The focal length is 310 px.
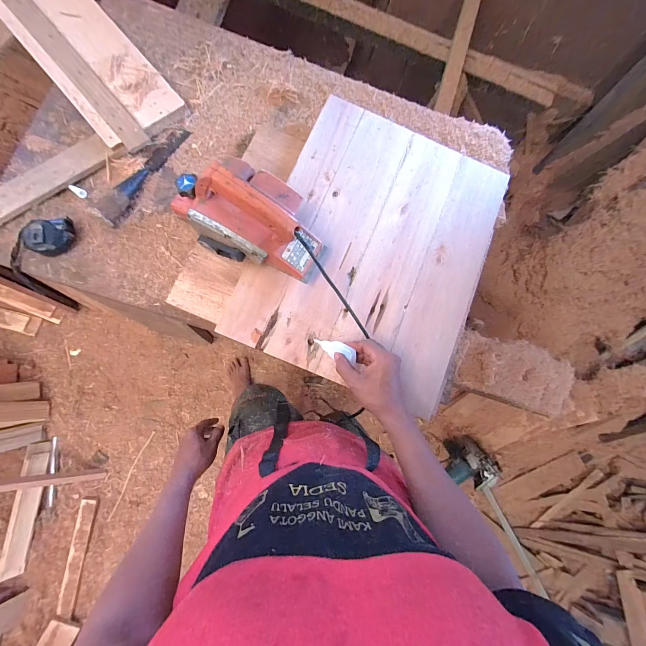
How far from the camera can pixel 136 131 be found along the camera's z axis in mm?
586

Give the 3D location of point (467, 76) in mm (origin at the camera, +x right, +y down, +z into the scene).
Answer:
(438, -749, 942)

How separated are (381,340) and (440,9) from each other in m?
1.225

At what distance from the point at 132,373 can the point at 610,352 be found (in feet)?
6.601

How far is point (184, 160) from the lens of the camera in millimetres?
618

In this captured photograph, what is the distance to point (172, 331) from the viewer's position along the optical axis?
4.856ft

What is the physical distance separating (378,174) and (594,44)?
3.677ft

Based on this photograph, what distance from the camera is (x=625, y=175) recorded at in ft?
3.224

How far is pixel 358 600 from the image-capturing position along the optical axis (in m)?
0.198

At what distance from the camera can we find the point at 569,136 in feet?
4.238

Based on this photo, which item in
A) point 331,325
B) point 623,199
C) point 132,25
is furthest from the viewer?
point 623,199

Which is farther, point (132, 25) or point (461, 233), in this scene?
point (132, 25)

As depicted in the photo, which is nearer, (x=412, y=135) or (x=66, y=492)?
(x=412, y=135)

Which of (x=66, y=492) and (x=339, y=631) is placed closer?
(x=339, y=631)

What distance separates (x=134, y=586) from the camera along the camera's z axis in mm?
347

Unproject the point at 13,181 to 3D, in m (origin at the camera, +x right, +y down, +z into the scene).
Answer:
(-0.555, -0.253, 0.554)

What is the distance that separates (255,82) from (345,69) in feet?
3.032

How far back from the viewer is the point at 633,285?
1090mm

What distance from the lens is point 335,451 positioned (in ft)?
1.416

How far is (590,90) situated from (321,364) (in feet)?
4.949

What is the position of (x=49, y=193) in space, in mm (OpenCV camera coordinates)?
(-504, -240, 571)

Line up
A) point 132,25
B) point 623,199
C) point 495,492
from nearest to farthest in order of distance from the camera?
point 132,25 → point 623,199 → point 495,492

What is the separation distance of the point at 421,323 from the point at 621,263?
0.960m
